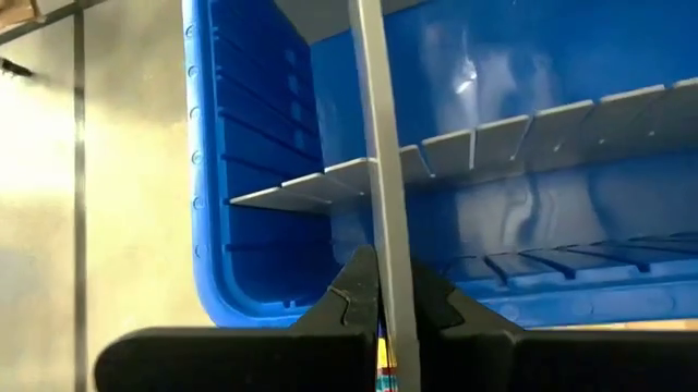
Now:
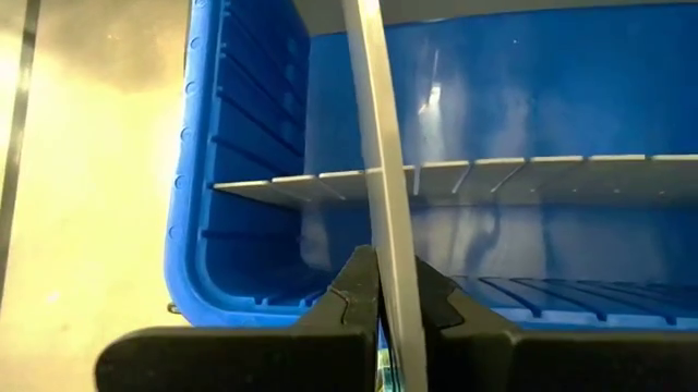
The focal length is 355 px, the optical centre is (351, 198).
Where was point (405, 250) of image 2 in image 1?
moved
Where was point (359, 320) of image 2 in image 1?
on the gripper
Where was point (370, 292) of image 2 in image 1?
on the gripper
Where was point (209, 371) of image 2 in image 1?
on the gripper
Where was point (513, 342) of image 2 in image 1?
on the gripper
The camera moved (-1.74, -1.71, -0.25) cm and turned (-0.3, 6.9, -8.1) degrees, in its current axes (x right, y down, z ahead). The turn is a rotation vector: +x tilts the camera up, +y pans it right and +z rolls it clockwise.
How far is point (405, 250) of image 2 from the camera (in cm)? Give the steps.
In image 1: it moved, so can't triangulate
Depth by eye ≈ 6.7 cm
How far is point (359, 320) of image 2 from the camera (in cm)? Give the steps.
In image 1: it moves with the camera, so can't triangulate
Depth by eye ≈ 6.0 cm
